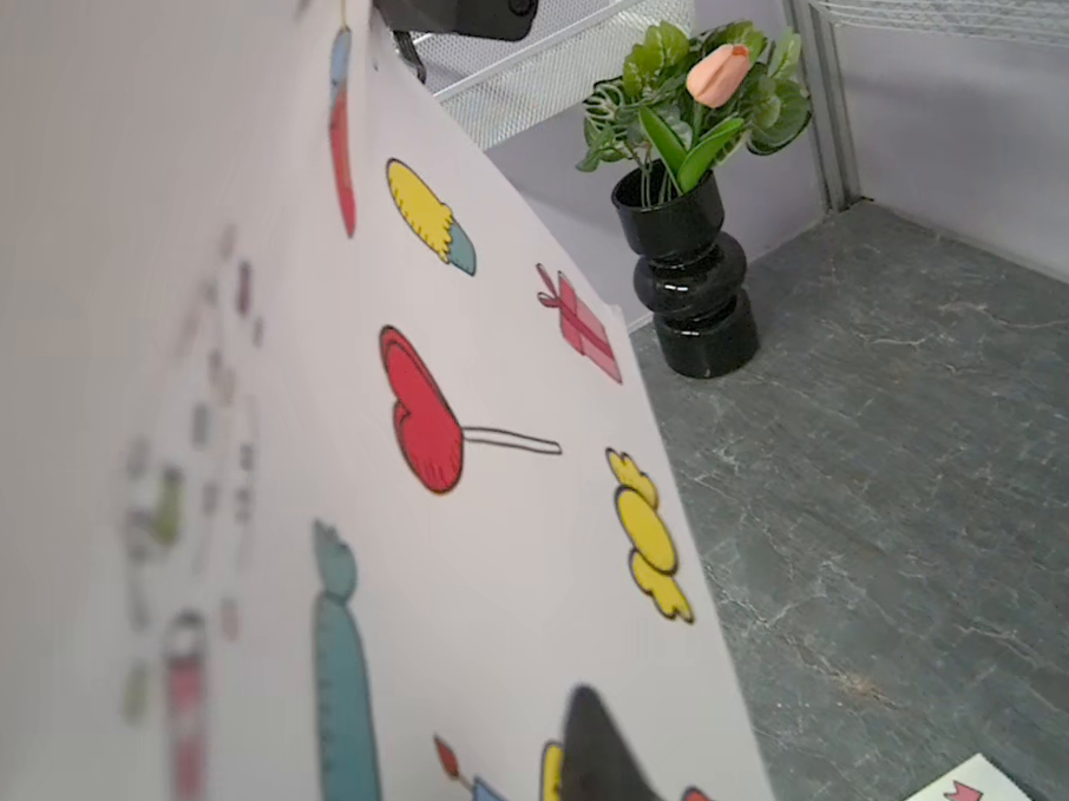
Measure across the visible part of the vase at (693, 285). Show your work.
True span: about 17.0 cm
Opposite edges: (671, 199), (716, 375)
Apparent span = sqrt((716 - 671)^2 + (375 - 199)^2) = 182 px
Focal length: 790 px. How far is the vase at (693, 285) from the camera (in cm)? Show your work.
Distance = focal length * true span / apparent span = 790 * 17.0 / 182 = 73.8 cm
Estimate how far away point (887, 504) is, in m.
0.569
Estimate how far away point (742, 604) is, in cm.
55.5
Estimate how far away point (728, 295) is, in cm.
71.9
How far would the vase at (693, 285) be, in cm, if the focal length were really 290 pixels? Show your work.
Distance = focal length * true span / apparent span = 290 * 17.0 / 182 = 27.1 cm
